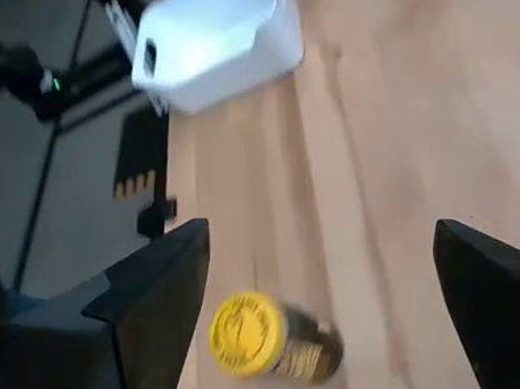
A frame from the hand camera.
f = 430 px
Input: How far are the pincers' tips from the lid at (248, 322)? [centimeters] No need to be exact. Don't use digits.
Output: Seventeen centimetres
